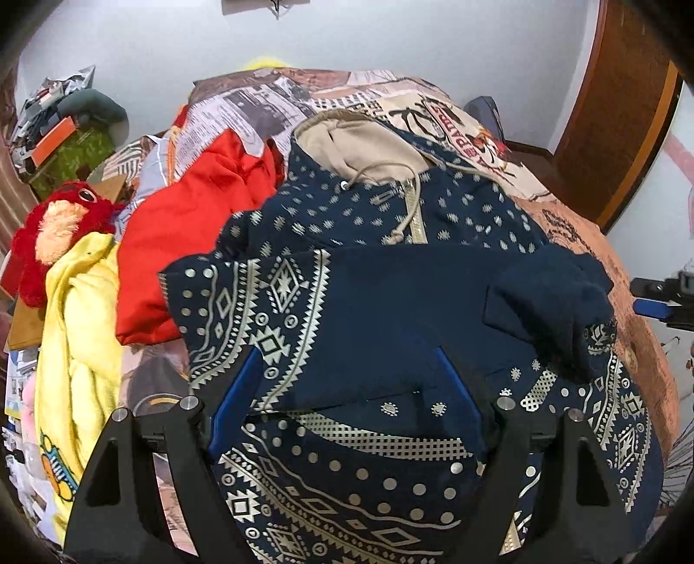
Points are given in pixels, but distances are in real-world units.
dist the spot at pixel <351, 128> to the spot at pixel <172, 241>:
298 millimeters.
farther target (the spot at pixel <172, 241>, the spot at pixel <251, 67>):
The spot at pixel <251, 67>.
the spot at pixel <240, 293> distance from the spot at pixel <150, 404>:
146 millimeters.
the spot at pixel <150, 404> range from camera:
179 millimeters.
